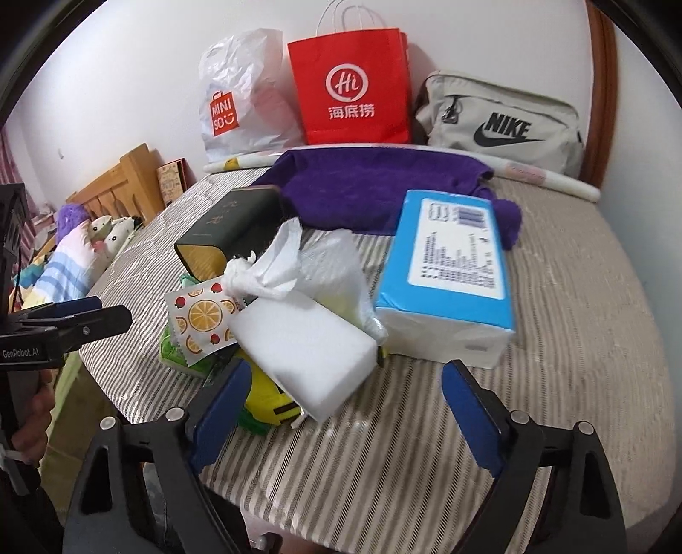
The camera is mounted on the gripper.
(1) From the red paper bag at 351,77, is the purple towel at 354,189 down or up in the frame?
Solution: down
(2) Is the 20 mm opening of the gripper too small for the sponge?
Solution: yep
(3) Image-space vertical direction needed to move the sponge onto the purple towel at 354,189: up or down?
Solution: up
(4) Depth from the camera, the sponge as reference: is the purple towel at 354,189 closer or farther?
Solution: farther
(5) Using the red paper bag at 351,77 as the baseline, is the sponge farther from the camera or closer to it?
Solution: closer
